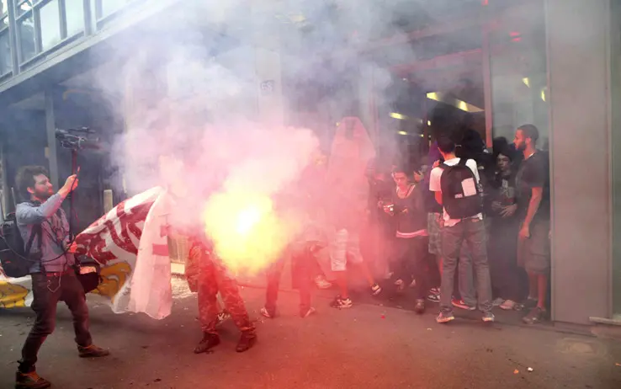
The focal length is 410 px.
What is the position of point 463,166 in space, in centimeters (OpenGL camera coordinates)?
(136, 25, -363)

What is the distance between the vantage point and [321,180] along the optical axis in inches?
171

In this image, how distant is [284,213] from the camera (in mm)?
4164

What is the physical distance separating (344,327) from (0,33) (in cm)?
1054

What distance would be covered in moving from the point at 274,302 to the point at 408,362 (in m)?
1.56

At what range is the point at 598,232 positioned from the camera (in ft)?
10.7

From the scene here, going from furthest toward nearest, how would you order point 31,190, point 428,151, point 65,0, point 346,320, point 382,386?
point 65,0 > point 428,151 > point 346,320 > point 31,190 > point 382,386

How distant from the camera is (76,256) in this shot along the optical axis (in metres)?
3.69

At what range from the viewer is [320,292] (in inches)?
192

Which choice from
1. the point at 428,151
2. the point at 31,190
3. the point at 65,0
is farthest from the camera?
the point at 65,0

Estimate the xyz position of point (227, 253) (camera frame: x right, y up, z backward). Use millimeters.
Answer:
(-729, -514, -3594)

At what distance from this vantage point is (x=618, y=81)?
323 cm

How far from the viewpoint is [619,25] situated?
3.21 meters

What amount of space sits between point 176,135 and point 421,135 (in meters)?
3.00

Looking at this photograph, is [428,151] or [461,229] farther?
[428,151]

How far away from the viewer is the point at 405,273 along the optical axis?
4844mm

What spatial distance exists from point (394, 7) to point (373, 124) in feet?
4.54

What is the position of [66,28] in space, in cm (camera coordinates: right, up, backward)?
(-441, 301, -739)

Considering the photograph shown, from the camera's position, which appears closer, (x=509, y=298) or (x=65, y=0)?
(x=509, y=298)

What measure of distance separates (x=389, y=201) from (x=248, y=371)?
2496 mm

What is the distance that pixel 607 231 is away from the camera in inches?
127

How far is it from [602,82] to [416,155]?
228cm
